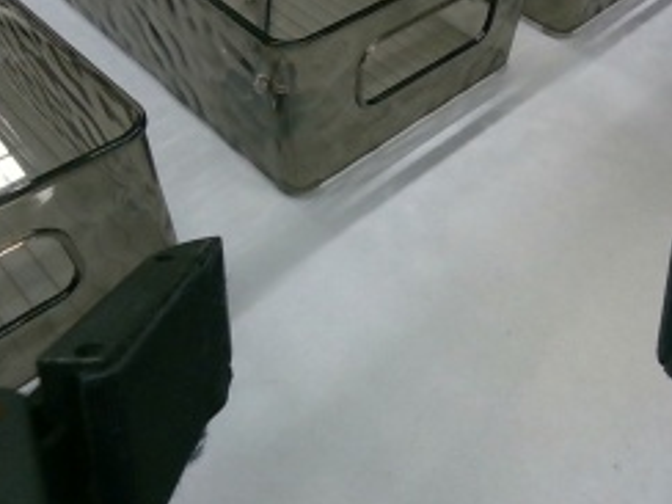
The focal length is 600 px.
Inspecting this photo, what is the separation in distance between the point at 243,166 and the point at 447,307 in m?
0.109

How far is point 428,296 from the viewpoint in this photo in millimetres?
226

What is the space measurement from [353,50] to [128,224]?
0.097 meters

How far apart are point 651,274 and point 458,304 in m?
0.082

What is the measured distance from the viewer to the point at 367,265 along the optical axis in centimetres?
23.4

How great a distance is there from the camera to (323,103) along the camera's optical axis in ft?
0.726

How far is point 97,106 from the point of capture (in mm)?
197

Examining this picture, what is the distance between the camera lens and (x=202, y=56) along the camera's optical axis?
0.795 feet

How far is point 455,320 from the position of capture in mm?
219

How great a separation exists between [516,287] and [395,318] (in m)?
0.050

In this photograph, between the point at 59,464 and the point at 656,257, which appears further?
the point at 656,257

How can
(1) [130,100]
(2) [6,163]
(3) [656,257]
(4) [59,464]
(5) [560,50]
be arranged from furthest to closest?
(5) [560,50], (2) [6,163], (3) [656,257], (1) [130,100], (4) [59,464]

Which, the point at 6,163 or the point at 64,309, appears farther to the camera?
the point at 6,163

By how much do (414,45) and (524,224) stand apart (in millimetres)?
127

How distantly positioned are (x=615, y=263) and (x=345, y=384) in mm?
120

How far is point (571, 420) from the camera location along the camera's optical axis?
0.196 m

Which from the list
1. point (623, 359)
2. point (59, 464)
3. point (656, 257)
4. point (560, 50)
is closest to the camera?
point (59, 464)

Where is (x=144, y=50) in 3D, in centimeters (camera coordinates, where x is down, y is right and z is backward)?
(-9.5, -9.0, -28.9)

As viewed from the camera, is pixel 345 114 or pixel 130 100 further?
pixel 345 114

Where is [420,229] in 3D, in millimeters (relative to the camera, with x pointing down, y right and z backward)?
(-9, 35, -244)

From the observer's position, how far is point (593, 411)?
197mm

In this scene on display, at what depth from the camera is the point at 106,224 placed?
0.183 meters

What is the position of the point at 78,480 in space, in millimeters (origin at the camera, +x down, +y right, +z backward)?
(25, -28, -70)
